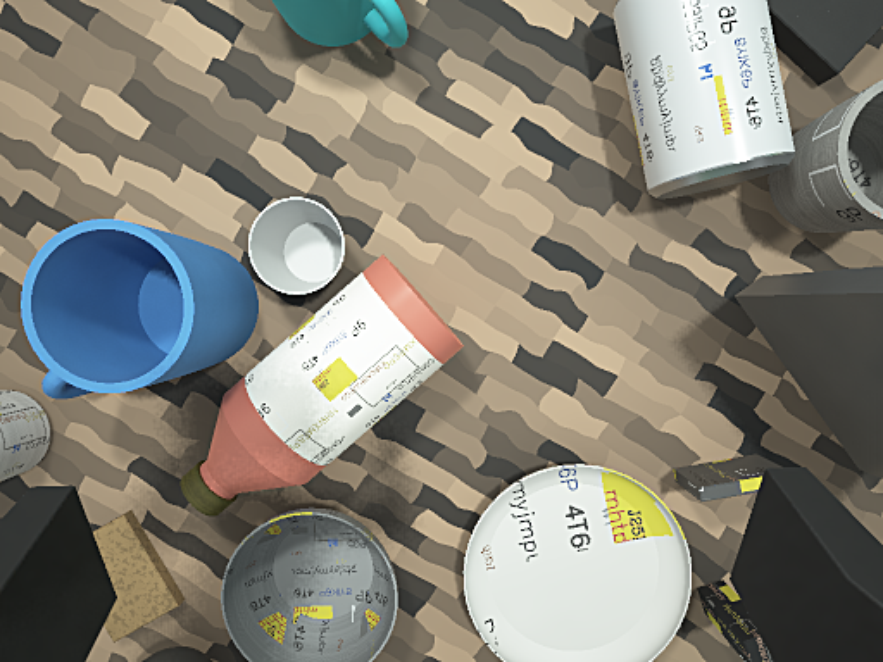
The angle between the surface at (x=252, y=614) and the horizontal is 65 deg.
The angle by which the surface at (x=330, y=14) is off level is 89 deg.
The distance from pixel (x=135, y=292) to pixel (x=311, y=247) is 108 mm.
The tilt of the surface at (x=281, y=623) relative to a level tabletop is 55 deg.
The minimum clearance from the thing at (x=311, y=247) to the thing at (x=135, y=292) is 14 mm.
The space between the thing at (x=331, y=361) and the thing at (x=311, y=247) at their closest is 8 mm.
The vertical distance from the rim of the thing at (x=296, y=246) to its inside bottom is 42 mm.
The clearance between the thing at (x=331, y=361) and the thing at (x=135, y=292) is 18 mm.
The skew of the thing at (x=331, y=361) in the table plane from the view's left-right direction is 41 deg.
